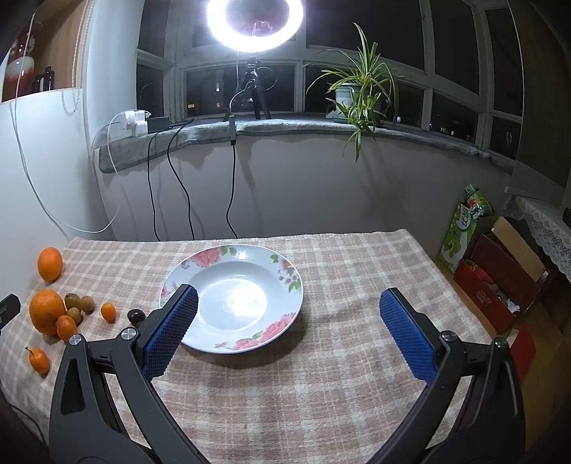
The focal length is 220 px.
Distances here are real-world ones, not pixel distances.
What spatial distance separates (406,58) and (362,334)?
158.8cm

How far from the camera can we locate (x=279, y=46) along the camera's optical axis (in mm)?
902

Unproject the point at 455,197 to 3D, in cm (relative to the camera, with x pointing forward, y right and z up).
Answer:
(60.6, 59.4, 10.0)

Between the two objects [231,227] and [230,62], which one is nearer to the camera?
[231,227]

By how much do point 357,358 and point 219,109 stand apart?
1329mm

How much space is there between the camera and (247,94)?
486 mm

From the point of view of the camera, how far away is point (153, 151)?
0.456m

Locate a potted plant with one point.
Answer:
(353, 93)

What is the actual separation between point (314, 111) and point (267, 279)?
1.111 m

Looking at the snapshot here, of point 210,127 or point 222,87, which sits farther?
point 222,87

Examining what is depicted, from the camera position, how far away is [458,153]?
52.5 cm

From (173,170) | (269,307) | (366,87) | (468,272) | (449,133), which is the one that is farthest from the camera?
(449,133)

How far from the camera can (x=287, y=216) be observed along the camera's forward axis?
59.0 centimetres

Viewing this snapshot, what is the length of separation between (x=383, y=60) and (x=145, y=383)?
5.075 ft

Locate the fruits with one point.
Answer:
(46,311)

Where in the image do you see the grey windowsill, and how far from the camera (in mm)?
(285, 125), 468 mm

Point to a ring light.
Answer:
(255,18)

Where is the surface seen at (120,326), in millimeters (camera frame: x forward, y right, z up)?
(208, -224, -136)

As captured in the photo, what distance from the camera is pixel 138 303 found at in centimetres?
24.9

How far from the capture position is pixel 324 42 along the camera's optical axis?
2.999 feet

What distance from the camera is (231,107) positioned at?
1.529 ft
